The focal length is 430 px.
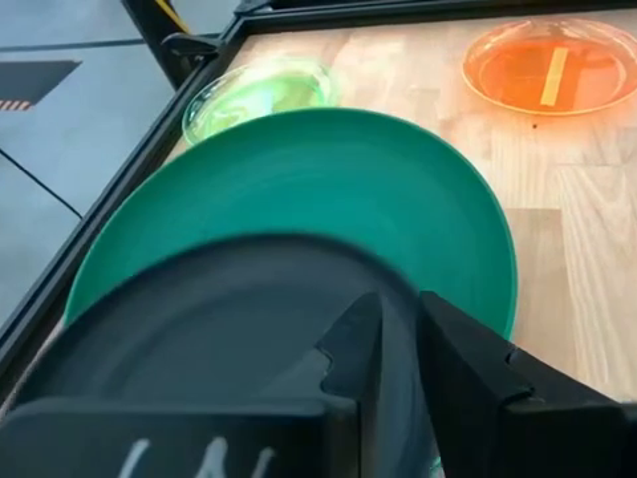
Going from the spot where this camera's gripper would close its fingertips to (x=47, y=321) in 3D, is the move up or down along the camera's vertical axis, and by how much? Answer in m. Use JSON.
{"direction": "down", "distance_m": 0.039}

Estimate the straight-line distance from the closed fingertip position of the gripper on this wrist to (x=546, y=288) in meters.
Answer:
0.19

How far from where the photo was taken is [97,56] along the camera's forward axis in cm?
278.4

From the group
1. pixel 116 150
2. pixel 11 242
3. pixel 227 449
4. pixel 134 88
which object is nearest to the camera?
pixel 227 449

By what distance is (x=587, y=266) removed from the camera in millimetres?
254

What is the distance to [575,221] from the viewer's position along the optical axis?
0.904ft

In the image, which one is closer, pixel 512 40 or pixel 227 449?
pixel 227 449

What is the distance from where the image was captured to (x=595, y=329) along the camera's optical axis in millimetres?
229

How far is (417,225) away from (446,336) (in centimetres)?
20.1

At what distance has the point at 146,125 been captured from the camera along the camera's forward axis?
214.1 centimetres

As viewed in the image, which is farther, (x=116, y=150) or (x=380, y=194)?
(x=116, y=150)

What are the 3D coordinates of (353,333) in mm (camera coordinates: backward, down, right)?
(-79, 18, 7)

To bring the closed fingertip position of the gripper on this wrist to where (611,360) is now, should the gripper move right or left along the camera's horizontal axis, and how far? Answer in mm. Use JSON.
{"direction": "right", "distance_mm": 138}

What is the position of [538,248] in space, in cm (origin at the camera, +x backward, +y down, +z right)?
(-27.0, 0.7, 14.4)

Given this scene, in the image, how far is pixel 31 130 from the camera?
235.6 cm

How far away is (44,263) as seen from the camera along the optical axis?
5.569ft

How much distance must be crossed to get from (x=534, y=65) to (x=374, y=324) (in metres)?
0.40

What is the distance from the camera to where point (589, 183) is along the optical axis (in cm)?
29.1

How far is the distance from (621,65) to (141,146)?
1.462ft

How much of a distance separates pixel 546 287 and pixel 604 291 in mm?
33

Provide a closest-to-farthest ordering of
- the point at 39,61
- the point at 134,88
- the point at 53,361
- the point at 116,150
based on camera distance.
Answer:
the point at 53,361, the point at 116,150, the point at 134,88, the point at 39,61

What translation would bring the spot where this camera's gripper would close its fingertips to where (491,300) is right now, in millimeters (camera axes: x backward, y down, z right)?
(-106, 12, 69)

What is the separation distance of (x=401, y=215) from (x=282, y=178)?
9.3cm

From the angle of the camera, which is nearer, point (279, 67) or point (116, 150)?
point (279, 67)

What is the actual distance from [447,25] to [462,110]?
159 millimetres

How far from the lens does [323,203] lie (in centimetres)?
30.6

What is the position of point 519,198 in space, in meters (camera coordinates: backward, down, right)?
(-0.299, -0.029, 0.146)
